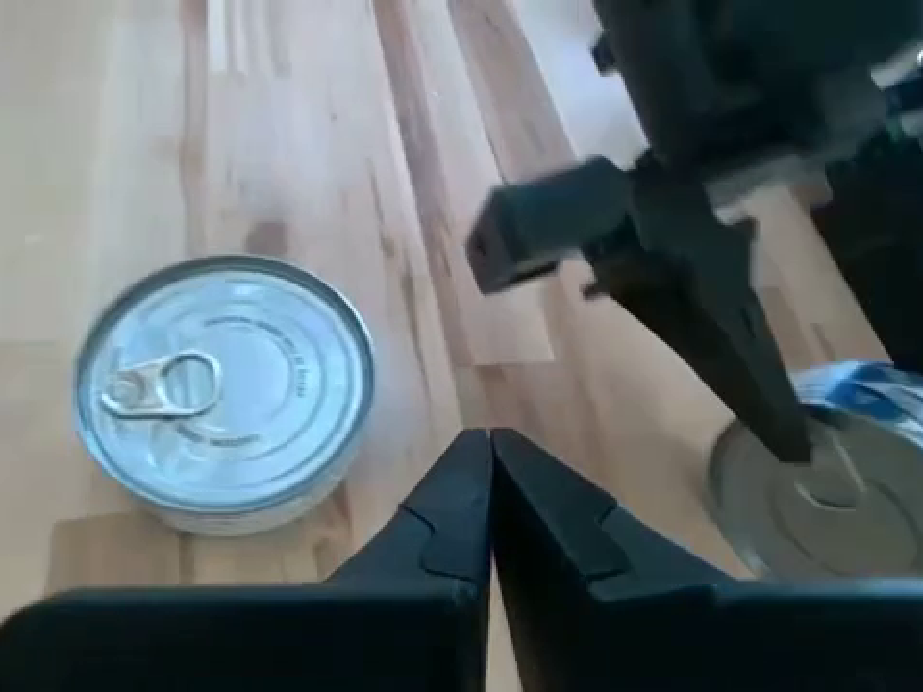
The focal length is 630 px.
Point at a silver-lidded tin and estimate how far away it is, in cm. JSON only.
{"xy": [225, 364], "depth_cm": 18.9}
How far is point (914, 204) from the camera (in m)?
0.177
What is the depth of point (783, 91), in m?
0.154
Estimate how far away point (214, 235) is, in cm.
24.9
